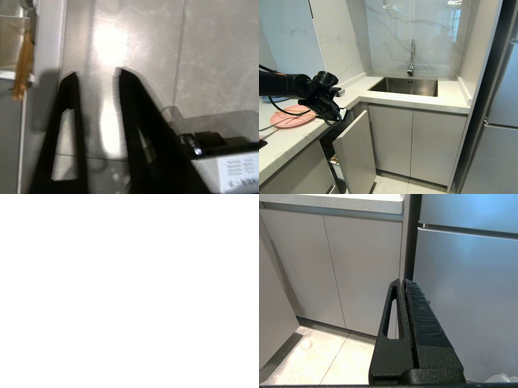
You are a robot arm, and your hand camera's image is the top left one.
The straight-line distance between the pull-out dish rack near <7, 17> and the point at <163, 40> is 610 mm.
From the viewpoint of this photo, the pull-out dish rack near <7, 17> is 420 mm away.
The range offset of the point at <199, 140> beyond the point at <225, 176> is 169 mm.
